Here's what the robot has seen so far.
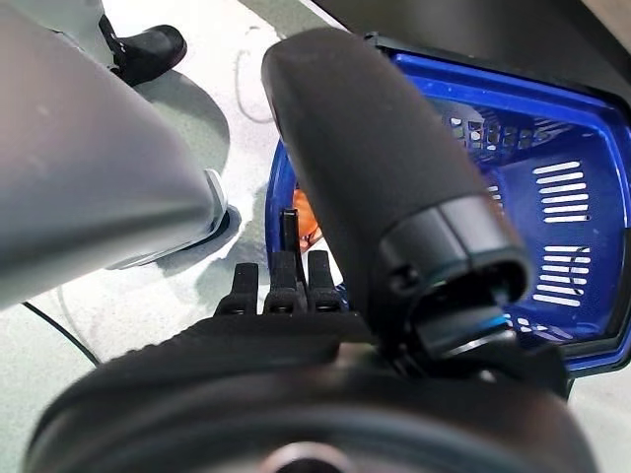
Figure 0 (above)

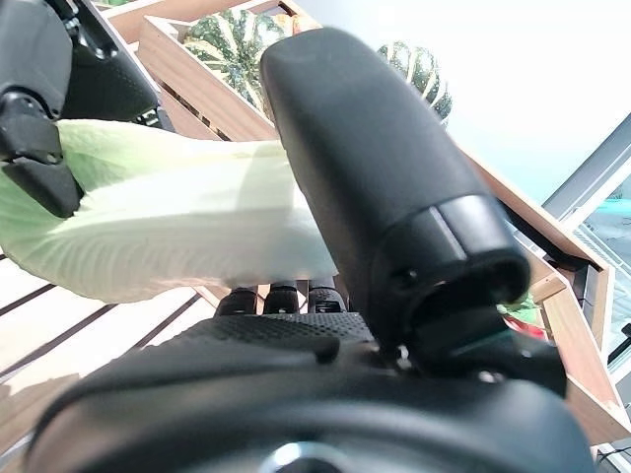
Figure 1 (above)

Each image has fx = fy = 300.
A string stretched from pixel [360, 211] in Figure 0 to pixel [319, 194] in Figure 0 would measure 0.6 inches.
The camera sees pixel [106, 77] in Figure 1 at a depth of 7.9 inches.
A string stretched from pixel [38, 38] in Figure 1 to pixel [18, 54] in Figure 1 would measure 0.7 inches.
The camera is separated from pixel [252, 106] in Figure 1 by 16.9 inches.
